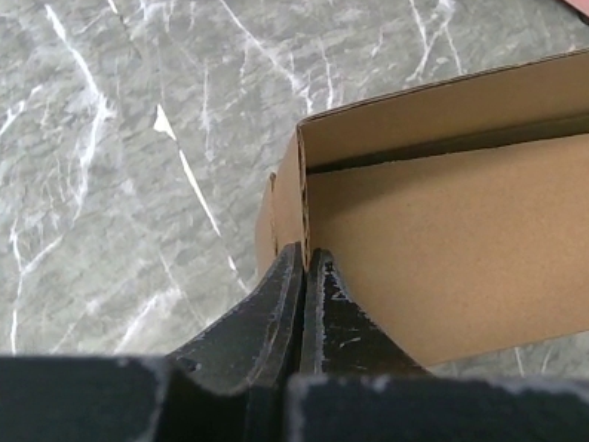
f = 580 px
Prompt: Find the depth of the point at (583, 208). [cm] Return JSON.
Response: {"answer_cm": 18.1}

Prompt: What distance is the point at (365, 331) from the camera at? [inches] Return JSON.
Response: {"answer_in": 3.6}

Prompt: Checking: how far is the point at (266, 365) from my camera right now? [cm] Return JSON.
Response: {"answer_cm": 7.8}

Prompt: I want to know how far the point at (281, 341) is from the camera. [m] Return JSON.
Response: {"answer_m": 0.088}

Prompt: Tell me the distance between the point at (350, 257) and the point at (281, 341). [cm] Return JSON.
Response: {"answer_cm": 9.6}

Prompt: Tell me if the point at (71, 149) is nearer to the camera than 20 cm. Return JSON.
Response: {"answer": false}

